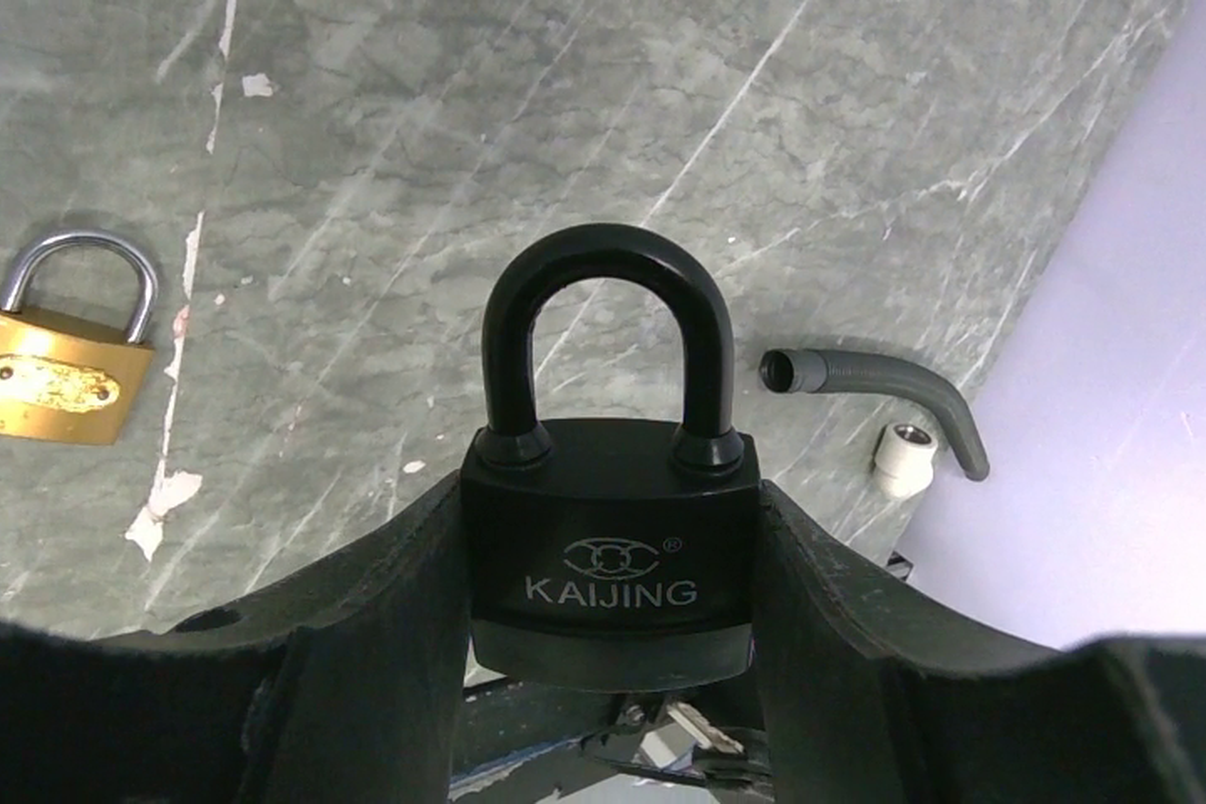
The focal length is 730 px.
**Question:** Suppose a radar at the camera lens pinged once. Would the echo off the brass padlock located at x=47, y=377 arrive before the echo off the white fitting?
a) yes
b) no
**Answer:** a)

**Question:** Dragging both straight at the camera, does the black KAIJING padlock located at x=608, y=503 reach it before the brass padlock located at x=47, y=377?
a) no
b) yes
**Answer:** b)

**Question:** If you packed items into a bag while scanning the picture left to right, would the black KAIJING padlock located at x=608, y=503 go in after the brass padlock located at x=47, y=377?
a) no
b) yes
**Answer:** b)

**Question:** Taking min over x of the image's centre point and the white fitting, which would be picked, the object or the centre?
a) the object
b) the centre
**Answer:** b)

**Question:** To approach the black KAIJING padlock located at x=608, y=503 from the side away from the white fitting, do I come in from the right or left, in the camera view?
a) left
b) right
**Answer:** a)

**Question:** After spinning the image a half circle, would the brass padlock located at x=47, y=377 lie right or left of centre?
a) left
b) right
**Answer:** b)

